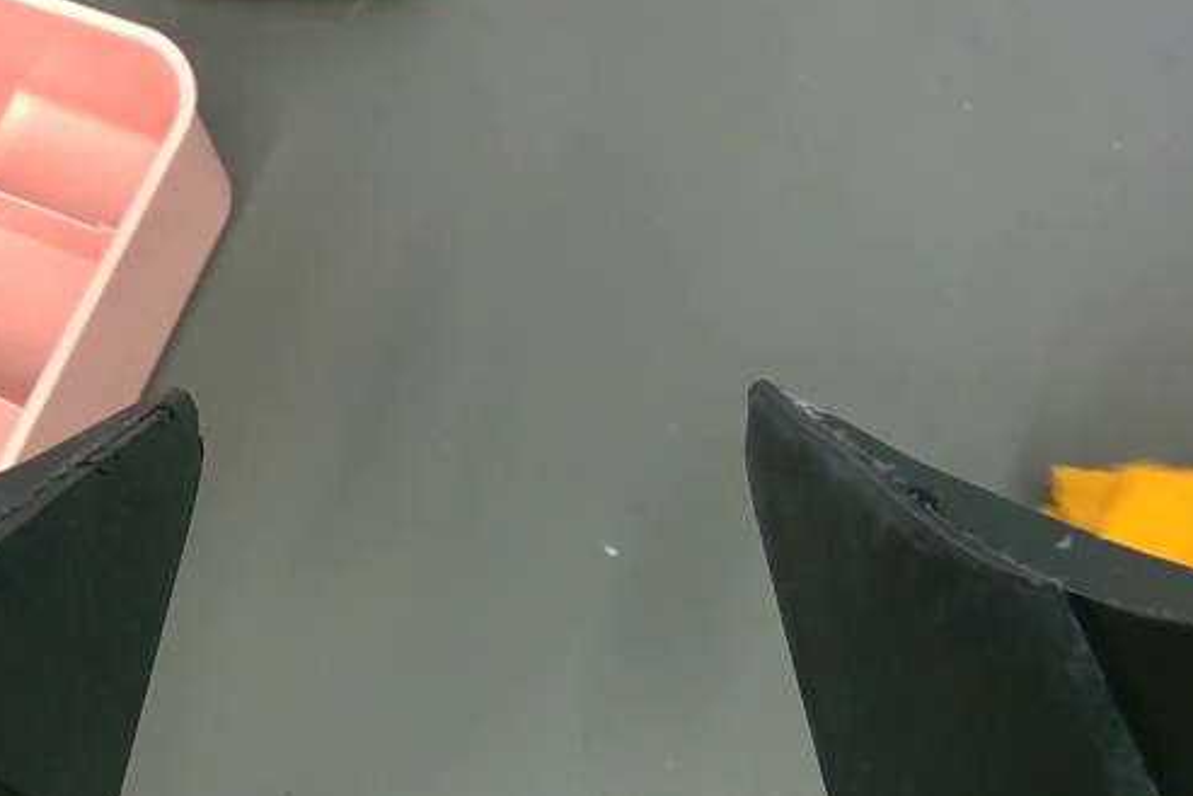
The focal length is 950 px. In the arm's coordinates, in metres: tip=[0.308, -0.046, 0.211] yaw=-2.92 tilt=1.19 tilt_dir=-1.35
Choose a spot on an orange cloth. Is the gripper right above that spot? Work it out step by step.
Orange cloth: at (1162, 511)
Going straight down, the gripper lands at: (476, 519)
Offset right in the picture: about 0.231 m
Offset up in the picture: about 0.001 m
Picture right, in the arm's axes = (cos(yaw), sin(yaw)) = (cos(-2.92), sin(-2.92)) = (-0.976, -0.220)
Picture up, in the arm's axes = (-sin(yaw), cos(yaw)) = (0.220, -0.976)
Move = offset right * picture right + offset up * picture up = 0.231 * (-0.976, -0.220) + 0.001 * (0.220, -0.976) = (-0.225, -0.052) m
Goal = tip + move = (0.308, -0.046) + (-0.225, -0.052) = (0.083, -0.098) m
Length of the move = sqrt((-0.225)^2 + (-0.052)^2) = 0.231 m
Lined up (within 0.02 m)? 0.231 >= 0.02, so no
